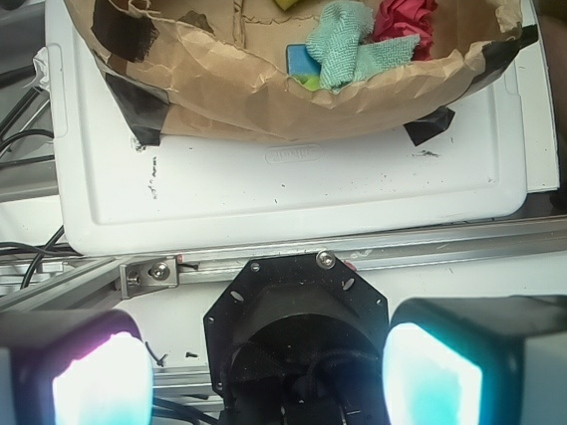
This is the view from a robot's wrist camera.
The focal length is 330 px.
What's the depth of the point at (49, 227) in this frame? Reply in plain English.

About 0.277 m.

I'd like the distance from the camera to the point at (84, 113). Reply in plain English.

0.284 m or so.

Estimate how far from the lens the point at (21, 146) is. Reply in plain English.

Approximately 0.283 m.

dist the point at (489, 129) to the point at (265, 237)? Reply in plain English.

Just about 0.218 m.

Does the gap between the lens and the point at (180, 204) exceed 0.4 m?

no

I'd like the distance from the camera to the point at (489, 129). Reply in plain English.

0.291 m.

